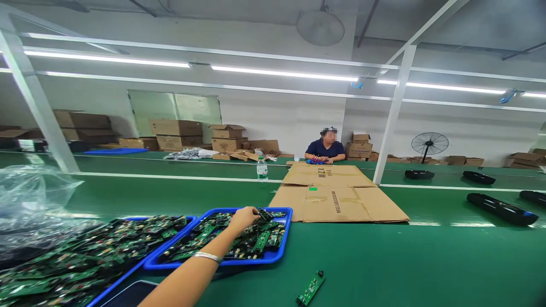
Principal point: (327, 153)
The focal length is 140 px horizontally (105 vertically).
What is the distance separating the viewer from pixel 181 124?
143.27 inches

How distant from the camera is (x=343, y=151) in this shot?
6.527 feet

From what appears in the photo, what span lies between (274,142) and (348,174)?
3.105 m

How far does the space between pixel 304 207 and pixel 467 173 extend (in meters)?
1.818

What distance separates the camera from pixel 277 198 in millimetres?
722

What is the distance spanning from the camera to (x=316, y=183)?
937mm

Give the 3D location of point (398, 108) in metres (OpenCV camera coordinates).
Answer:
(0.427, -0.358, 0.819)

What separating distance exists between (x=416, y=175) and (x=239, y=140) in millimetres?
3423

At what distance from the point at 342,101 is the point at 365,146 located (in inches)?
63.46

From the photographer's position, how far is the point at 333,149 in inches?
74.89

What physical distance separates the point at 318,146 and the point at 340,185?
3.250ft

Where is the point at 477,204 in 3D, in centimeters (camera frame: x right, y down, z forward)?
(96.1, 43.7, 87.0)

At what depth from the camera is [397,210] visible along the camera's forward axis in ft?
2.192

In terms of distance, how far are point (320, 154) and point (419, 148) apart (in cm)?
361.0

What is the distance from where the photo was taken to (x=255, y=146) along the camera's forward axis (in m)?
3.651

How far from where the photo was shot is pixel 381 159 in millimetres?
940

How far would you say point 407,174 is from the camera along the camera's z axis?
4.474ft

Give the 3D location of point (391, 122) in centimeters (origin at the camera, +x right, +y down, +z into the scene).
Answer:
(40.5, -26.2, 85.8)
